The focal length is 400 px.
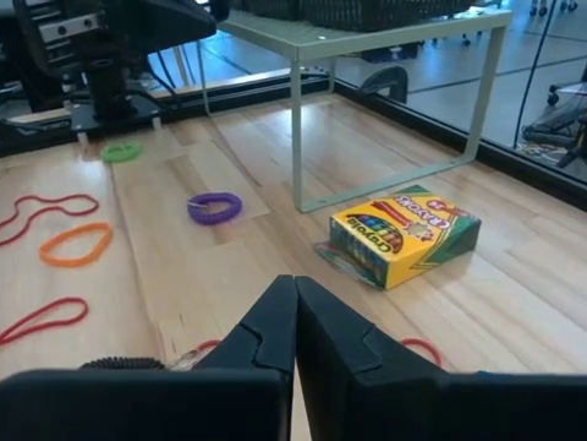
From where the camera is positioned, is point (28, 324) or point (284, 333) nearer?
point (284, 333)

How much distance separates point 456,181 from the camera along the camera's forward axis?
0.43 meters

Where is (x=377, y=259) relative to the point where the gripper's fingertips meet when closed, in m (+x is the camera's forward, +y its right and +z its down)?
(0.185, 0.058, 0.009)

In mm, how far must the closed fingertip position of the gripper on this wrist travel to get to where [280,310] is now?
29

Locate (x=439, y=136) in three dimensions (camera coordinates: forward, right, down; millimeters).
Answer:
(514, 182, -105)

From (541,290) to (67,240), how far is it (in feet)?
1.30

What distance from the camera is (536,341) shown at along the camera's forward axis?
262mm

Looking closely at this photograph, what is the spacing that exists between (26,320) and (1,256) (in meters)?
0.10

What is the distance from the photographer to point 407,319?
277 mm

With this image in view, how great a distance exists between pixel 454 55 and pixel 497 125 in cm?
192.7

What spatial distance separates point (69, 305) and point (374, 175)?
1.067 ft

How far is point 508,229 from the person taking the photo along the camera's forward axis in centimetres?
36.1

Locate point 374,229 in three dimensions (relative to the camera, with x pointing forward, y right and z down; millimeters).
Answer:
(320, 63, 7)

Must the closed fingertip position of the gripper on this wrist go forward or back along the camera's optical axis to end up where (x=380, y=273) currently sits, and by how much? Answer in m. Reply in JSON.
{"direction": "forward", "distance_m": 0.187}

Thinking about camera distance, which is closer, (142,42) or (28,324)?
(28,324)

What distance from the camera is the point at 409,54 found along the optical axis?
4.37m

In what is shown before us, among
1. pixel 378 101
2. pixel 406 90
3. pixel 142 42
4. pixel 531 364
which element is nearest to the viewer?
pixel 531 364

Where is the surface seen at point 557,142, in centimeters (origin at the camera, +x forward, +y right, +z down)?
(241.0, 151.6, -44.8)

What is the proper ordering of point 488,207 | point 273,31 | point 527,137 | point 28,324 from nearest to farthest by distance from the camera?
point 28,324, point 273,31, point 488,207, point 527,137

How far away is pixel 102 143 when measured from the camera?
0.54 meters

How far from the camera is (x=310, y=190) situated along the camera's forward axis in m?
0.42

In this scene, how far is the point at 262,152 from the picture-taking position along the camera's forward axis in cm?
50.6

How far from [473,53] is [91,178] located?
15.472ft

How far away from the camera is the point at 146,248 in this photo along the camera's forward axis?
13.59 inches

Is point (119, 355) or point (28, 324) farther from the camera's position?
point (28, 324)

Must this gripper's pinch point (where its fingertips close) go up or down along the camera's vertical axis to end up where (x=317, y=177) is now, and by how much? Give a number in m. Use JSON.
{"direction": "up", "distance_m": 0.068}

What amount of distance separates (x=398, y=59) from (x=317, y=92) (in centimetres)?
393.0
